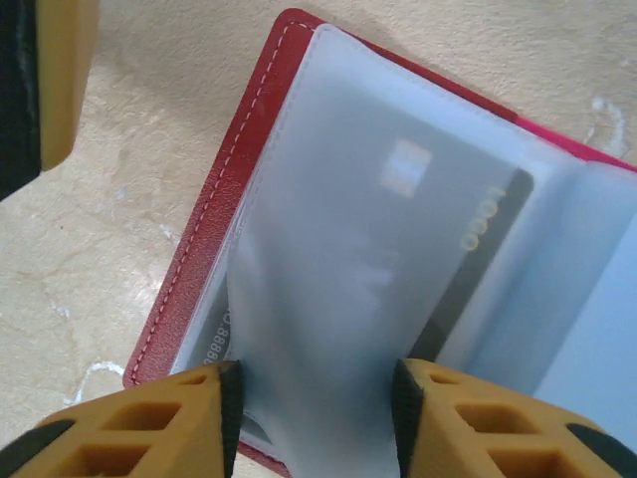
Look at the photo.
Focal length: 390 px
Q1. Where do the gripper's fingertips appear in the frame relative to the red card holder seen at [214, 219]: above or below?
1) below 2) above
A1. 1

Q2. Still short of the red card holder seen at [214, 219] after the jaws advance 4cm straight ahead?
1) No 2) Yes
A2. 1

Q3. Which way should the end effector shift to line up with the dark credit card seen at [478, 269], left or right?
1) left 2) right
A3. 2

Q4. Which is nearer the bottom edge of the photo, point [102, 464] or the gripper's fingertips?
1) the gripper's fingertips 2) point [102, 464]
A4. 2

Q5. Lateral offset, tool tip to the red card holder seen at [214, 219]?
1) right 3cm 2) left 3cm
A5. 2

